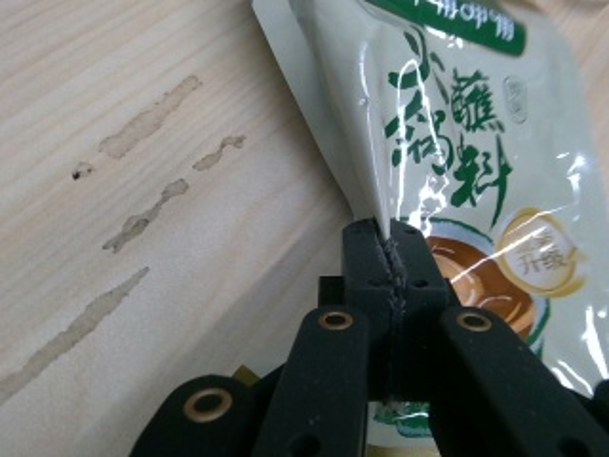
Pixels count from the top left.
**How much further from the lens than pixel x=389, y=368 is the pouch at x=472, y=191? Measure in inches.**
around 1.4in

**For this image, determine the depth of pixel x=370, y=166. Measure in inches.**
around 3.9in

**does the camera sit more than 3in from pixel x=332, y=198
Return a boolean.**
true

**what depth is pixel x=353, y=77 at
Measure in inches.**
around 4.2in

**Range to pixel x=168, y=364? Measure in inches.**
around 4.3in

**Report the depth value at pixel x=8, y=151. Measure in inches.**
around 5.1in

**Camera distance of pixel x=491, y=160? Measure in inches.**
around 4.8in

